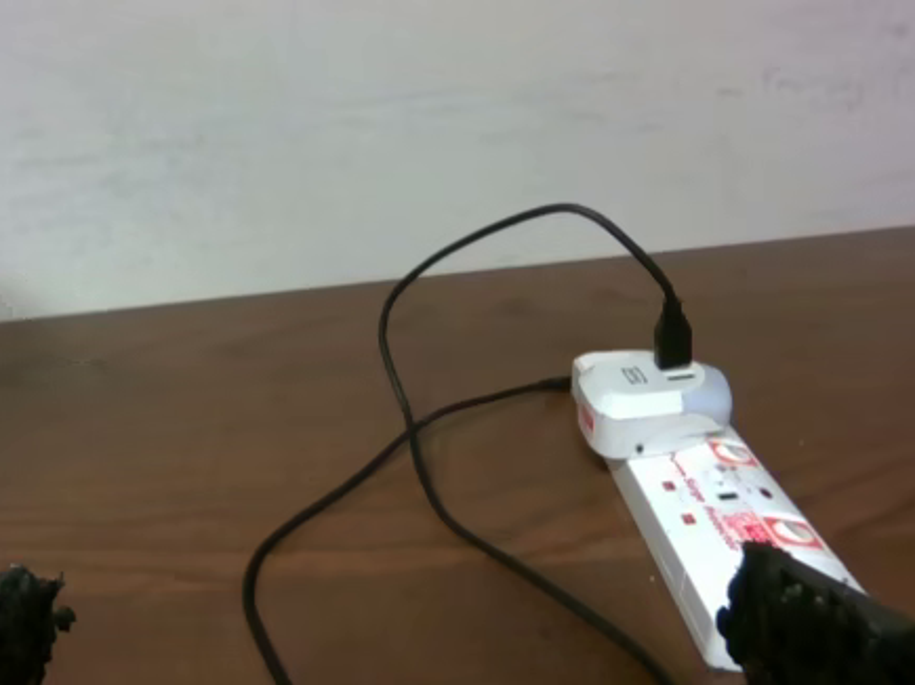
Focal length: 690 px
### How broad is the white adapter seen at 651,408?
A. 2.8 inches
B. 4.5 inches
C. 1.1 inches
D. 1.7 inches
A. 2.8 inches

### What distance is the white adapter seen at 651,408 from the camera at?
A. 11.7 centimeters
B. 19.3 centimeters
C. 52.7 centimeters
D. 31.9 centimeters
D. 31.9 centimeters

